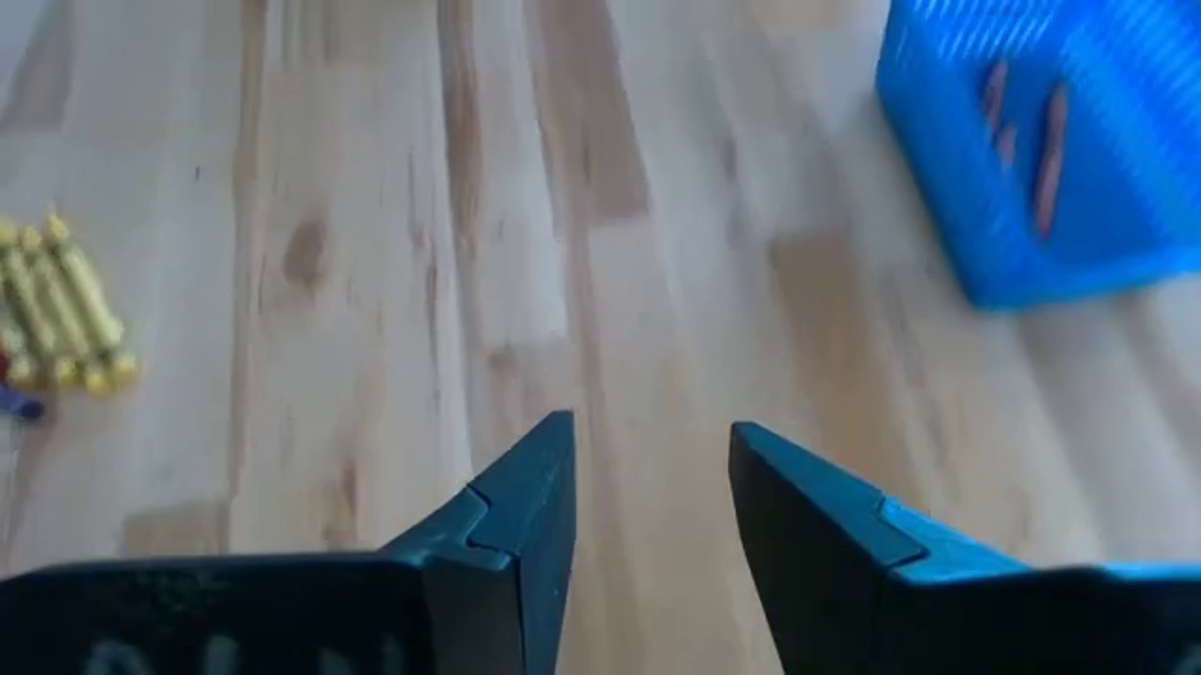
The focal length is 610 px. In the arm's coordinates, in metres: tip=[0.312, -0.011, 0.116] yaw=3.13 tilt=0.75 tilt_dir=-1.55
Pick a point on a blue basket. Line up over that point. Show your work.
Blue basket: pixel (1115, 47)
Spot straight below the gripper: (653, 518)
Error right in the picture ≈ 0.205 m
Error up in the picture ≈ 0.193 m
Picture right, in the arm's axes = (cos(yaw), sin(yaw)) = (cos(3.13), sin(3.13)) = (-1.000, 0.012)
Picture up, in the arm's axes = (-sin(yaw), cos(yaw)) = (-0.012, -1.000)
Move = error right × picture right + error up × picture up = 0.205 × (-1.000, 0.012) + 0.193 × (-0.012, -1.000) = (-0.207, -0.191) m
Target = tip + move = (0.312, -0.011) + (-0.207, -0.191) = (0.105, -0.202) m
Distance to move = √((-0.207)² + (-0.191)²) = 0.282 m
Lined up before moving (within 0.02 m)? 0.282 ≥ 0.02, so no
